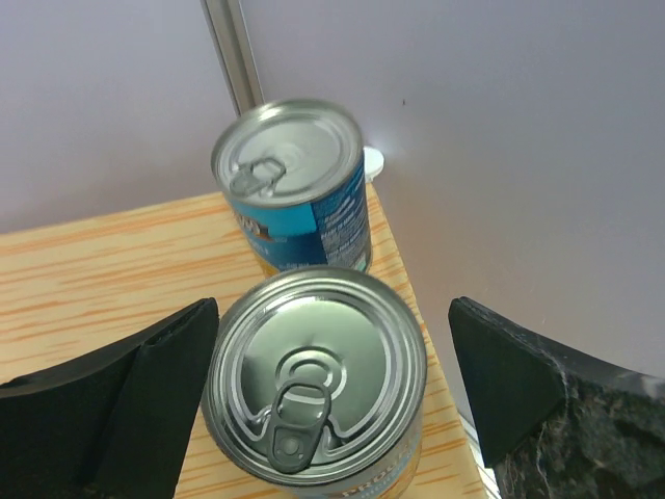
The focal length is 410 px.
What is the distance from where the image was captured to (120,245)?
336mm

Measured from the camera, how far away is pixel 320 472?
0.423 feet

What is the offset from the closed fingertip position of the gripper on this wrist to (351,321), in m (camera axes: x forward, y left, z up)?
(0.006, -0.007, -0.007)

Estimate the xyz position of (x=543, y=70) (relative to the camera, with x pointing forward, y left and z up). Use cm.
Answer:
(20.1, -10.4, 9.2)

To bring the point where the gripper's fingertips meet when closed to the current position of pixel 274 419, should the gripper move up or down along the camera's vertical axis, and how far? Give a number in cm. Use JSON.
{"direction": "down", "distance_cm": 3.7}

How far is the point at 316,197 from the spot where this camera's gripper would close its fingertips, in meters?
0.07

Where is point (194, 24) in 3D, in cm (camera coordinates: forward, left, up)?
(42.4, 14.9, 24.2)

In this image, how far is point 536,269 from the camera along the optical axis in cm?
28.2

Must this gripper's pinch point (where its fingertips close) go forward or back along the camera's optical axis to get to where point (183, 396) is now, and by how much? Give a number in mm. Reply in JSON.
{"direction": "back", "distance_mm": 35}

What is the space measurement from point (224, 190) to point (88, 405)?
159mm

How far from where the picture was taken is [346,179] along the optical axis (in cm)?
21.4

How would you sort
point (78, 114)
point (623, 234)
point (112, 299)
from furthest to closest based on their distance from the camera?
point (78, 114) > point (112, 299) > point (623, 234)

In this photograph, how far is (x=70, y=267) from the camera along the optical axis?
0.33 m

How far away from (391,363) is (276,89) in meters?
0.39

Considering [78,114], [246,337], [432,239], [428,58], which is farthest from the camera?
[78,114]

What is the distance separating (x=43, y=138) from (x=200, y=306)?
1.266 feet

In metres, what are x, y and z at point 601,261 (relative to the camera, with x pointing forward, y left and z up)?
(0.236, -0.155, -0.004)

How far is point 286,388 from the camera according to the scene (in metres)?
0.14

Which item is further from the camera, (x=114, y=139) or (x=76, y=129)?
(x=114, y=139)

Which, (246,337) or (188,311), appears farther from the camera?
(246,337)

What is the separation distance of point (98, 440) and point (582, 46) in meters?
0.23

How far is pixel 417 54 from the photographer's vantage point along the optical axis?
0.26m

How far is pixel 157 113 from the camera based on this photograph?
0.46 metres

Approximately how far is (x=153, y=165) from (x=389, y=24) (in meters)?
0.35

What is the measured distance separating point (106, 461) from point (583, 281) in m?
0.27

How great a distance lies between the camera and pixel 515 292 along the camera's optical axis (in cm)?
31.3

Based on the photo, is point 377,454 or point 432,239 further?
point 432,239
